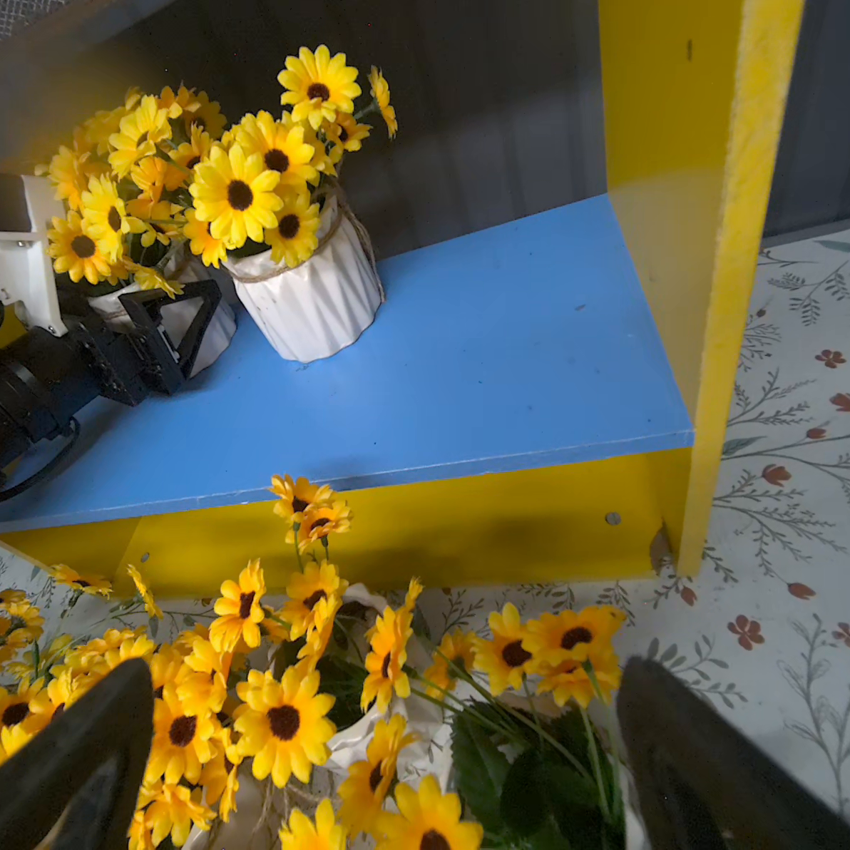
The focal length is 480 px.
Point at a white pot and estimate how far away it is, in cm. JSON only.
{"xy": [311, 307], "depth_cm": 30.9}
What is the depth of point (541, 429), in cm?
24.0
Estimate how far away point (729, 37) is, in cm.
10.9
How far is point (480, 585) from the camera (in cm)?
35.1
